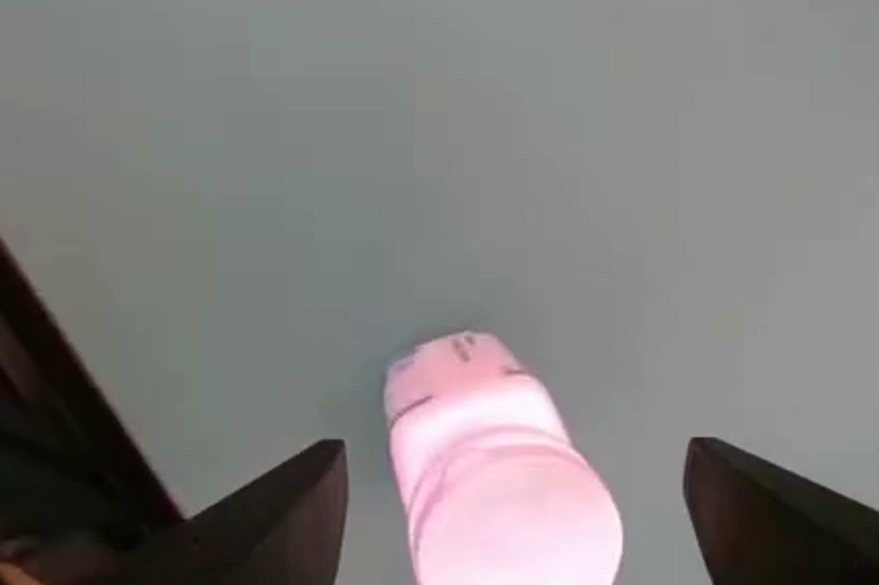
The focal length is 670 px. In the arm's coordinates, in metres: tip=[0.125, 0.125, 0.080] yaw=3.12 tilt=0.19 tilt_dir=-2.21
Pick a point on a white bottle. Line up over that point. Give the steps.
White bottle: pixel (514, 520)
Going straight down, the gripper lands at: (479, 400)
Error right in the picture ≈ 0.003 m
Error up in the picture ≈ -0.018 m
Picture right, in the arm's axes = (cos(yaw), sin(yaw)) = (cos(3.12), sin(3.12)) = (-1.000, 0.022)
Picture up, in the arm's axes = (-sin(yaw), cos(yaw)) = (-0.022, -1.000)
Move = error right × picture right + error up × picture up = 0.003 × (-1.000, 0.022) + (-0.018) × (-0.022, -1.000) = (-0.003, 0.018) m
Goal = tip + move = (0.125, 0.125) + (-0.003, 0.018) = (0.122, 0.143) m
Length of the move = √((-0.003)² + 0.018²) = 0.018 m
Lined up before the move (within 0.02 m)? 0.018 < 0.02, so yes
